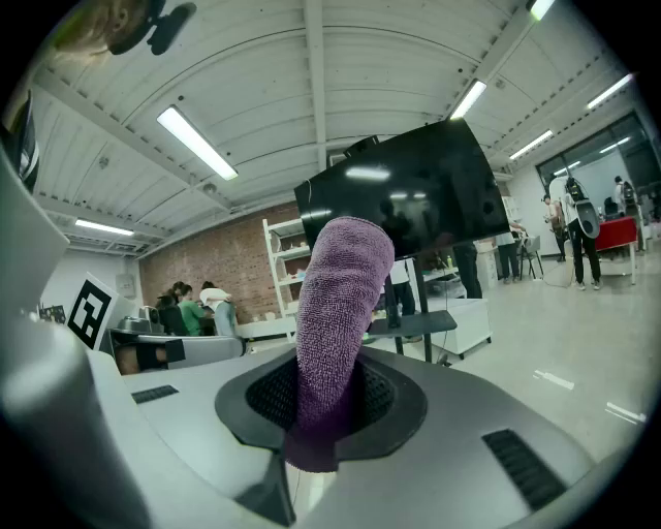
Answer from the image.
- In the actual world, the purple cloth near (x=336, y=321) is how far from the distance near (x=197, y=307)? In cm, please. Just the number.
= 275.0
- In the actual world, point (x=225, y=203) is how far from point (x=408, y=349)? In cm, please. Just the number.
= 385.6
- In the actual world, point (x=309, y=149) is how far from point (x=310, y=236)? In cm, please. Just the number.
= 170.3
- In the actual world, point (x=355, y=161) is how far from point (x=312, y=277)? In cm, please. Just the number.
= 102.6
